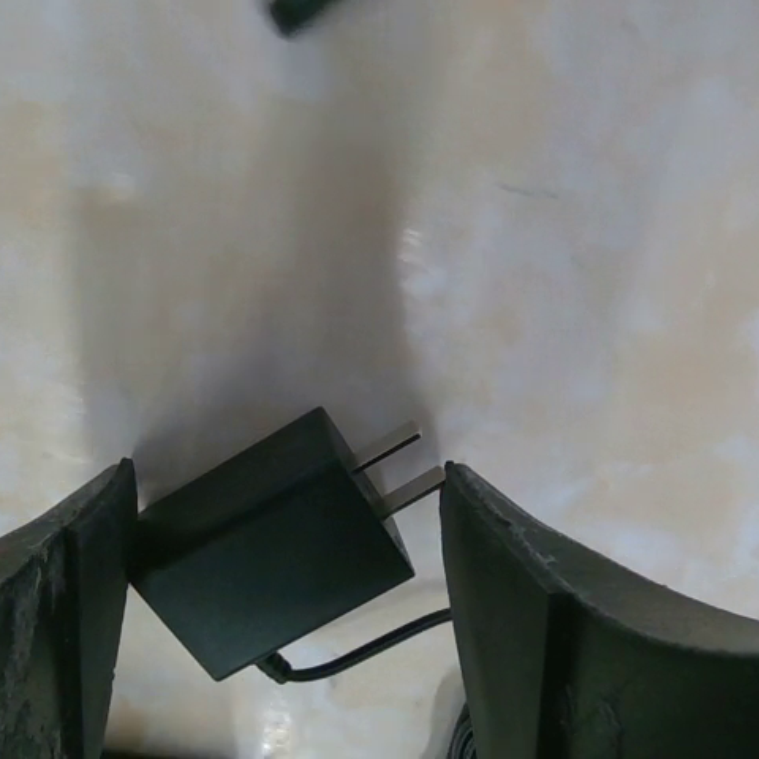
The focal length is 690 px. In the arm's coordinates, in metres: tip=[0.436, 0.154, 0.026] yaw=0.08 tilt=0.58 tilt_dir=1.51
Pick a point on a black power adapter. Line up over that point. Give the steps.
Black power adapter: pixel (268, 549)
Going straight down, the gripper lands at: (290, 478)
Gap right in the picture ~ -0.007 m
Gap up in the picture ~ -0.006 m
Picture right, in the arm's axes = (cos(yaw), sin(yaw)) = (cos(0.08), sin(0.08)) = (0.997, 0.080)
Picture up, in the arm's axes = (-sin(yaw), cos(yaw)) = (-0.080, 0.997)
Move = gap right * picture right + gap up * picture up = -0.007 * (0.997, 0.080) + (-0.006) * (-0.080, 0.997) = (-0.006, -0.007) m
Target = tip + move = (0.436, 0.154) + (-0.006, -0.007) = (0.430, 0.147) m
Length of the move = sqrt((-0.006)**2 + (-0.007)**2) = 0.009 m
Lined up before moving (within 0.02 m)? 0.009 < 0.02, so yes
